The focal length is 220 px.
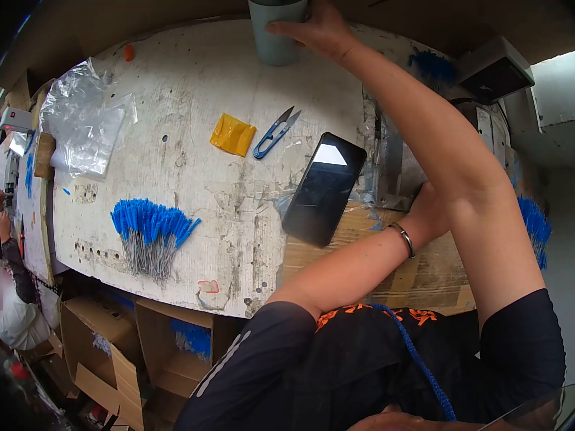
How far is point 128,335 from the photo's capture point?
0.690 metres

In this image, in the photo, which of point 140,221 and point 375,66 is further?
point 140,221

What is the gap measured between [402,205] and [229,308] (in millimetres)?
340

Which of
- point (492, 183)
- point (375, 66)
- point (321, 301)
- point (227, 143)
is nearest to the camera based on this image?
point (492, 183)

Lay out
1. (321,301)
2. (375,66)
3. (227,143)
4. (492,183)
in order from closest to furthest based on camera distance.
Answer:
(492,183)
(375,66)
(321,301)
(227,143)

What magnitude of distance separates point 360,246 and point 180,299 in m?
0.325

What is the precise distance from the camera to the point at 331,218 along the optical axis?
32.8 cm

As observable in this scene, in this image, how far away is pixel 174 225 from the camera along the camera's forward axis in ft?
1.076

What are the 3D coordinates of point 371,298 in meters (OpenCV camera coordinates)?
(0.145, 0.146, 0.347)

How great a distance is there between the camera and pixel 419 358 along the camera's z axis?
15.8 cm

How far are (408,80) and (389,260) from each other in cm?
23.7

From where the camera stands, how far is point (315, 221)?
32.9 cm

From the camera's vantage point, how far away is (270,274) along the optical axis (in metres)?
0.349

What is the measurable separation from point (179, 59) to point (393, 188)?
47.2cm

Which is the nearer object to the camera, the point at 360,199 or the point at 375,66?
the point at 375,66

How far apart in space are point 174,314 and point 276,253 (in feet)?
1.553

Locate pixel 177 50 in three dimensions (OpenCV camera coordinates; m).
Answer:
(-0.231, -0.335, 0.315)

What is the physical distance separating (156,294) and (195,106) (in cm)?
34.9

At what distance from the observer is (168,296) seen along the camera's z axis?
35.2 cm

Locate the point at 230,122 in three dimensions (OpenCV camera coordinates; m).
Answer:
(-0.089, -0.144, 0.315)

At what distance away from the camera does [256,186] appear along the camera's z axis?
13.34 inches

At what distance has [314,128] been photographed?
0.333 m

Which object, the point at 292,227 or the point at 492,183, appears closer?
the point at 492,183
